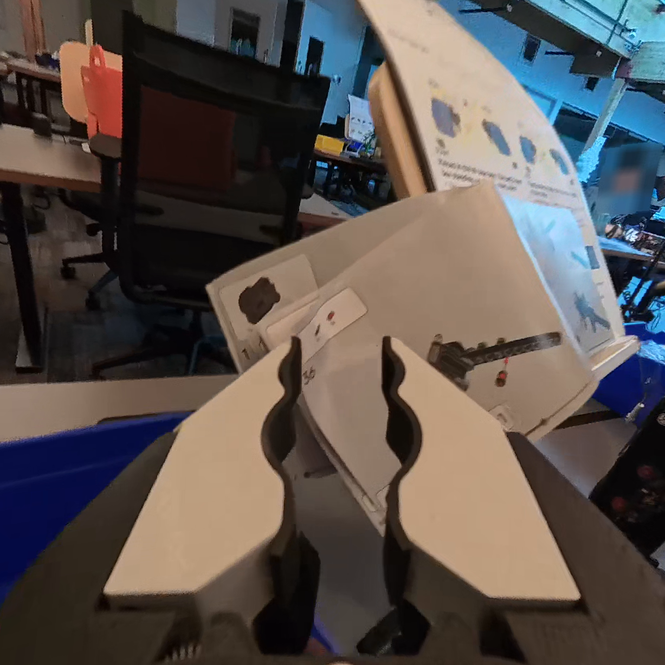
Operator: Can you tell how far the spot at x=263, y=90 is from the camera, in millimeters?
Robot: 1095 mm or so.
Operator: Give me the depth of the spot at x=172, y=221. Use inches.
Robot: Close to 49.9 in.
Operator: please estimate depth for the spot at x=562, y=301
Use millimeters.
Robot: Roughly 326 mm from the viewpoint.
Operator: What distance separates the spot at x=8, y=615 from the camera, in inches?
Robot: That's 2.2 in.
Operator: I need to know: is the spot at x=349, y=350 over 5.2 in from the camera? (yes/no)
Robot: yes
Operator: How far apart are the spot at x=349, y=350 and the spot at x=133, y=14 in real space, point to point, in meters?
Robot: Approximately 1.028 m.
